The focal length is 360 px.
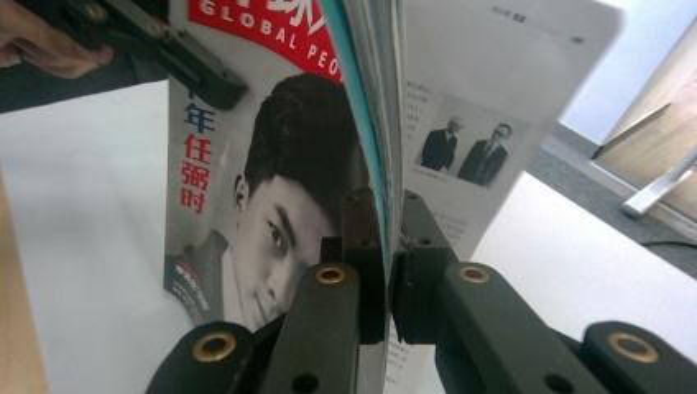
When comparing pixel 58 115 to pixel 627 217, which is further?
pixel 627 217

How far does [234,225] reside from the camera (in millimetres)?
211

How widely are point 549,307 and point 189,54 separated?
1.122 feet

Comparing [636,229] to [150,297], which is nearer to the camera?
[150,297]

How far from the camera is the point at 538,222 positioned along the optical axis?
1.302 ft

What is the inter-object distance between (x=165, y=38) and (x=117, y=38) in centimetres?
2.0

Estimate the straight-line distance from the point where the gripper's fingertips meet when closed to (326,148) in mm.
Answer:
65

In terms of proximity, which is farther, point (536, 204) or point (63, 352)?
point (536, 204)

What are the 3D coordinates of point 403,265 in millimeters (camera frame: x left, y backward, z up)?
(-13, -81, -15)

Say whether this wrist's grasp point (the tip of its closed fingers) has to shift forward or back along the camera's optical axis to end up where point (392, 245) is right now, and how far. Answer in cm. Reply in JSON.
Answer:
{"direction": "back", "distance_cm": 3.1}

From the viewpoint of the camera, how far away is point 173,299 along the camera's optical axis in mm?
292

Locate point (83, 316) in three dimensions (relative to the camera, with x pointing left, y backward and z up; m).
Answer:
(0.206, -0.276, -0.093)

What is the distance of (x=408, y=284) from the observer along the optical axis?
7.9 centimetres

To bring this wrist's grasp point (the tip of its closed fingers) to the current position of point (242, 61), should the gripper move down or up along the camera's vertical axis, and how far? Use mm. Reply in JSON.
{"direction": "up", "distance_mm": 75}

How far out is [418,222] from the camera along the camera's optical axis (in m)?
0.090

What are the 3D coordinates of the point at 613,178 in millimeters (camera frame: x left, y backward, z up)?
(-1144, -1524, 79)

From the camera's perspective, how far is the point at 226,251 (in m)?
0.221

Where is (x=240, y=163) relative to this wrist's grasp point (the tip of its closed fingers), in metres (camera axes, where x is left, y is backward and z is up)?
(0.068, -0.087, 0.025)

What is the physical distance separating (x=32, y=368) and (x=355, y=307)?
30.3 centimetres

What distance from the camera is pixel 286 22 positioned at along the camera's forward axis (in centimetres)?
16.7

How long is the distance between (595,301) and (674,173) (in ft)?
5.411

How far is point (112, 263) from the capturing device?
0.311m

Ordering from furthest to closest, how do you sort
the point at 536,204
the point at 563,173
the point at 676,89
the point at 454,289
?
the point at 676,89 → the point at 563,173 → the point at 536,204 → the point at 454,289

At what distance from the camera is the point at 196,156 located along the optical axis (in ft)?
0.702

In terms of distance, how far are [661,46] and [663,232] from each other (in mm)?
690

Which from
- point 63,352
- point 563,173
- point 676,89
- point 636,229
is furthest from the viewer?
point 676,89

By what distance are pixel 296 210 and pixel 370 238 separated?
98 mm
